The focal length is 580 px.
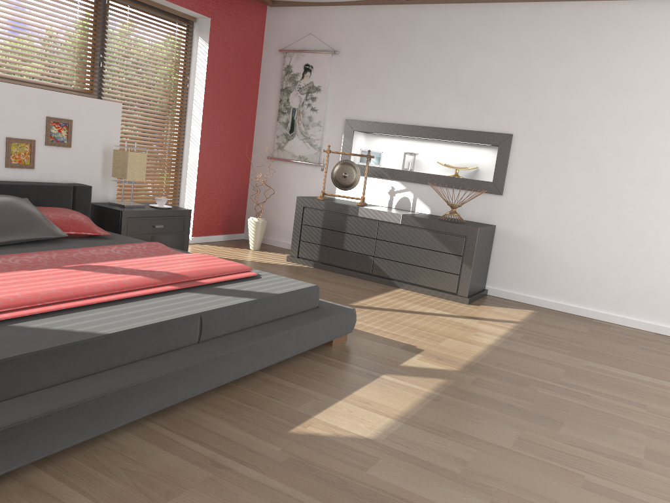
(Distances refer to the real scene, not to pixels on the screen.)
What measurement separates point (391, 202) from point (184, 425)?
12.1 feet

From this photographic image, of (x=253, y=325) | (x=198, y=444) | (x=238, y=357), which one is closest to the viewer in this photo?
(x=198, y=444)

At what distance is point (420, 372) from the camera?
2880mm

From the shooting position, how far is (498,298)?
193 inches

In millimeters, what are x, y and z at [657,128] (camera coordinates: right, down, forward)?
(2391, -908, 4296)

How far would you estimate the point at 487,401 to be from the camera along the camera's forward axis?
2.63m

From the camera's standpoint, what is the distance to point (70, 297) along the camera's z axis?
2.21 meters

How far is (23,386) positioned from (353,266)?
350 centimetres

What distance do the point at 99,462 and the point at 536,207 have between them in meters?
3.96

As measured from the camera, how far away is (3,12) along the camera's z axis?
12.9 feet

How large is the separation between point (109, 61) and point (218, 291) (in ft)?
9.81

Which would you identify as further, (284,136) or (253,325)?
(284,136)

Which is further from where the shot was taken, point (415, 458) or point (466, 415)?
point (466, 415)

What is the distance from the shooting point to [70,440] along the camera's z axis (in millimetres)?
1718

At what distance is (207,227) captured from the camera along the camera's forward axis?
581 cm

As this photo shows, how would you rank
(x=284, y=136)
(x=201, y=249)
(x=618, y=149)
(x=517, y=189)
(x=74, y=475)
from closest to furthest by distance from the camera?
1. (x=74, y=475)
2. (x=618, y=149)
3. (x=517, y=189)
4. (x=201, y=249)
5. (x=284, y=136)

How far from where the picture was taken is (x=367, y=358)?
9.82ft

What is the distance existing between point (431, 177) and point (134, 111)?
2682 millimetres

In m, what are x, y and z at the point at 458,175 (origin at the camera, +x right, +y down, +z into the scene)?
(1.11, -0.68, 5.19)

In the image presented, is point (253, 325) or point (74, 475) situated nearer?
point (74, 475)

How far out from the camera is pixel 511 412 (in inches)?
100.0

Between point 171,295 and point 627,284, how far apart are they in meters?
3.55

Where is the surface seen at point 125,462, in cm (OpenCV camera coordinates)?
(-64, 64, 178)
